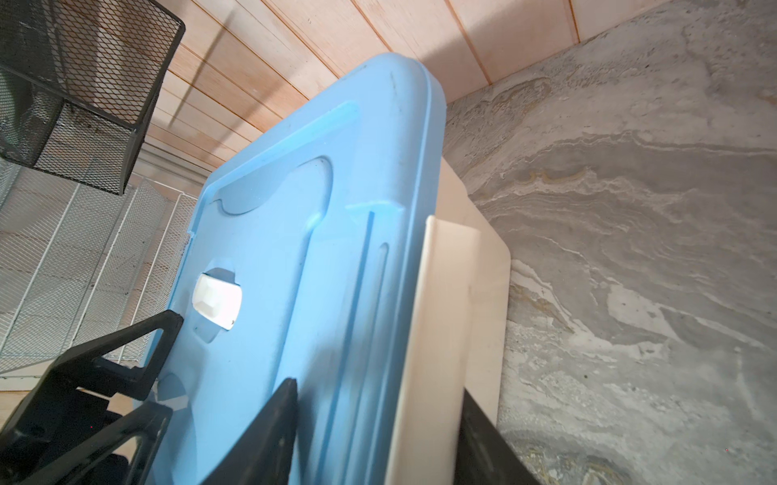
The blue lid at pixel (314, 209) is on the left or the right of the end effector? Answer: left
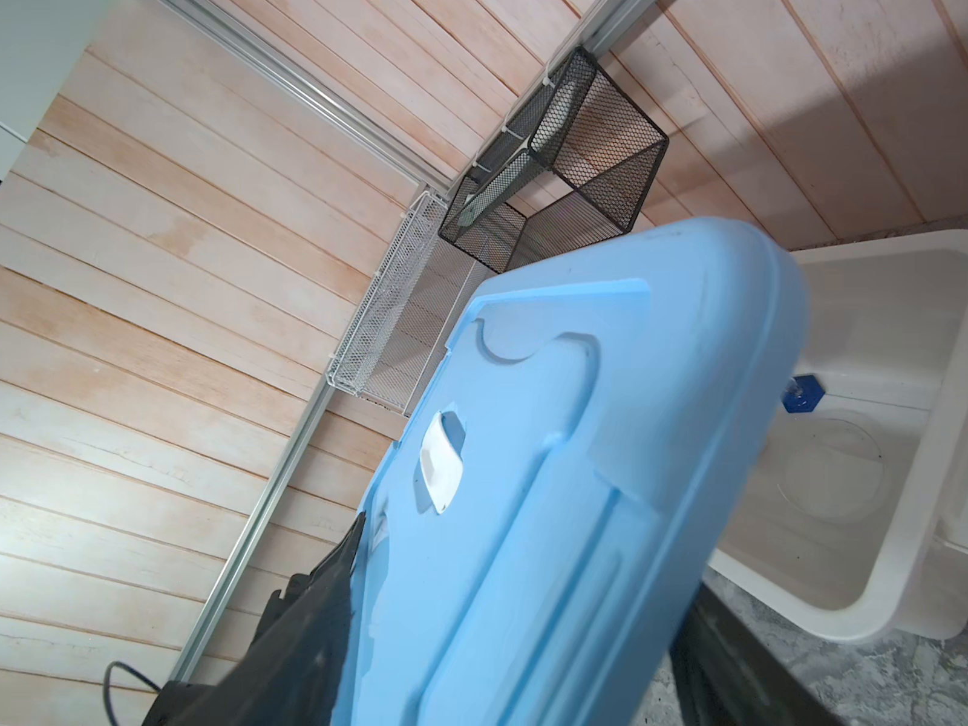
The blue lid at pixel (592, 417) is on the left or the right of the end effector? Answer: right
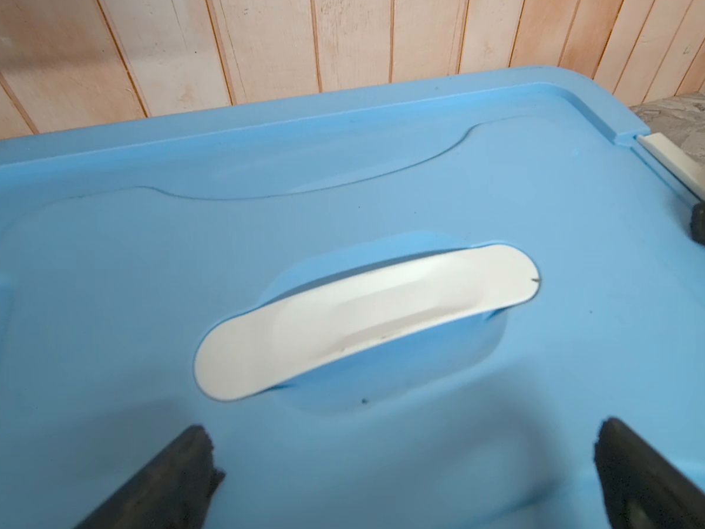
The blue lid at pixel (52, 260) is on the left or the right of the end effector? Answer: left
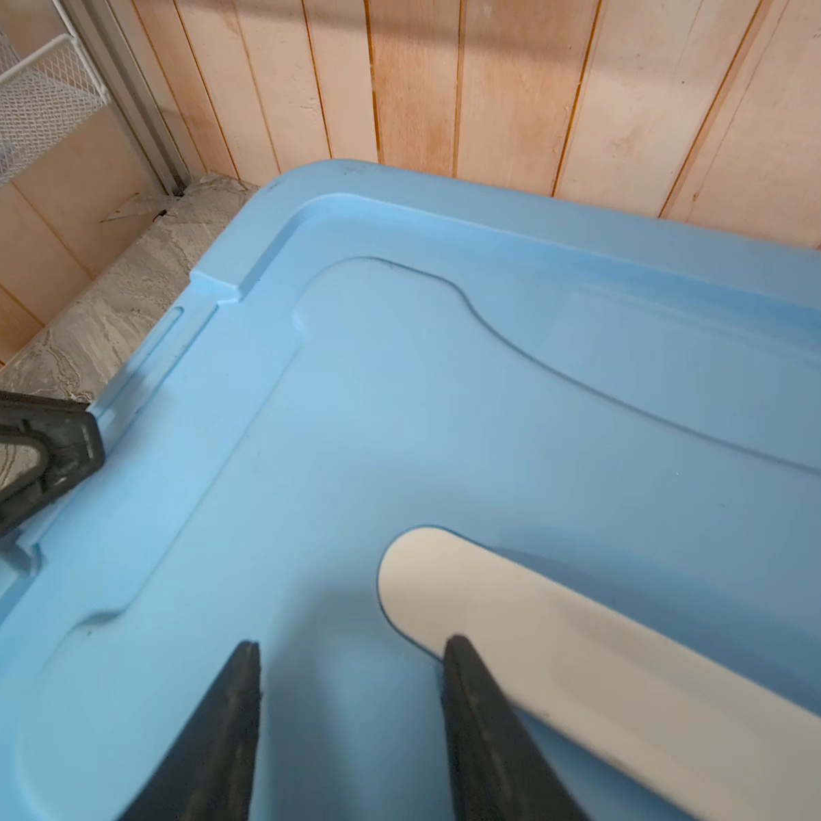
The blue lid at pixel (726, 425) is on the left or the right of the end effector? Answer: right
